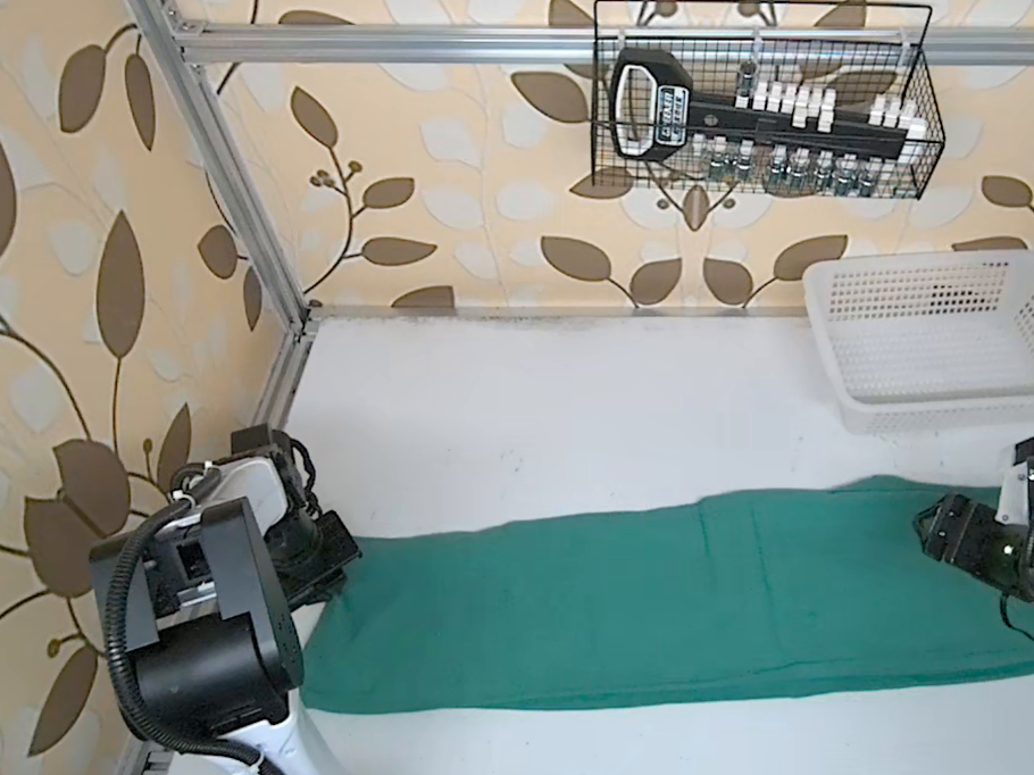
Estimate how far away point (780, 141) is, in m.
0.865
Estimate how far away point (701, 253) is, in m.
1.192
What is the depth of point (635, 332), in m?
1.231
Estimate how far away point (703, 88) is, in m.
0.864
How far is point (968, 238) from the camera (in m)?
1.168
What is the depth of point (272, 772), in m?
0.554
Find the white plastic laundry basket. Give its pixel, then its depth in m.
(976, 338), 1.198 m
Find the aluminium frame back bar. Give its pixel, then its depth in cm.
(200, 44), 92.7 cm
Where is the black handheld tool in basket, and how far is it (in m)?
(657, 109), 0.862 m
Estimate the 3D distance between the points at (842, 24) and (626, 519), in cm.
61.5
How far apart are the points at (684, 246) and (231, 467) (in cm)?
68.5
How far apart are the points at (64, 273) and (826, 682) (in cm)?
85.9
